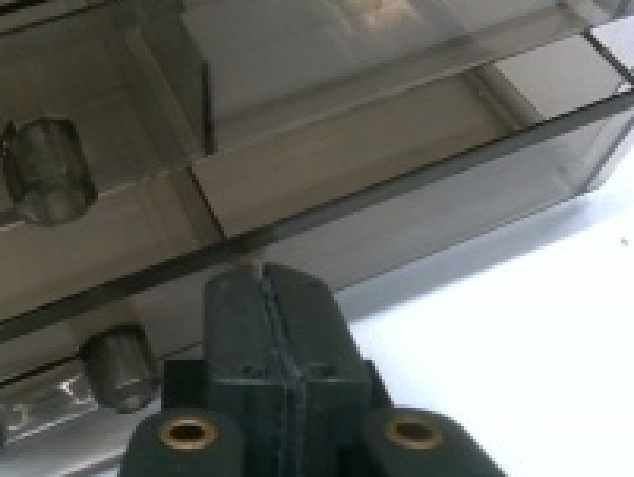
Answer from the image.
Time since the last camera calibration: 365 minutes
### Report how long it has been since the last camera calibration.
It has been 365 minutes since the last camera calibration.

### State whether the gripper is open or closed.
It is closed.

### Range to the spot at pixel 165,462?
Around 62 mm.

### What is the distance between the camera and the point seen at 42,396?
Its depth is about 85 mm.

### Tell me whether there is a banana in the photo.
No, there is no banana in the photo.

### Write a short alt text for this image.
A dark robotic gripper in front of a translucent smoky-grey plastic container with compartments on a white surface.

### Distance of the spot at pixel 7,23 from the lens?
That's 67 mm.

